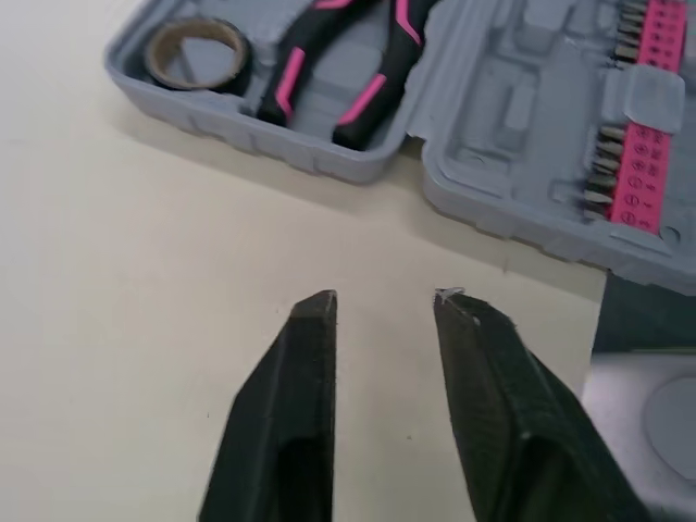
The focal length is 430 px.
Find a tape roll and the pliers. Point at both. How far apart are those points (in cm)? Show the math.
Tape roll: at (163, 49), depth ≈ 17.7 cm
Pliers: at (324, 19), depth ≈ 18.0 cm
Difference in the image plane ≈ 6.9 cm
Depth difference = 18.0 - 17.7 = 0.3 cm
Distance = √(difference in the image plane² + depth difference²) = √(6.9² + 0.3²) = 6.9 cm
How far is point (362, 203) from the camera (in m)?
0.169
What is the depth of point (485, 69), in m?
0.184
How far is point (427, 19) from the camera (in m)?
0.183
